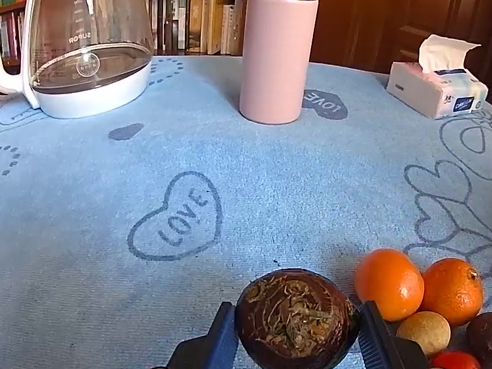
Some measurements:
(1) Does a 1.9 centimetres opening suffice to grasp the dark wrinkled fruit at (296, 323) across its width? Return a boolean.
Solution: false
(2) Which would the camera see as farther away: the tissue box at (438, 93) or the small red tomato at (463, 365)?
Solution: tissue box
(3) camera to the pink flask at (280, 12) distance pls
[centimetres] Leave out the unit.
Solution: 25.9
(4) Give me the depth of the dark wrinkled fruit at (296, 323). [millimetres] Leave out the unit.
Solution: 106
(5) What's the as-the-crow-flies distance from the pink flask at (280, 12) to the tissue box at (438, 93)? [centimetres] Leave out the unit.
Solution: 22.8
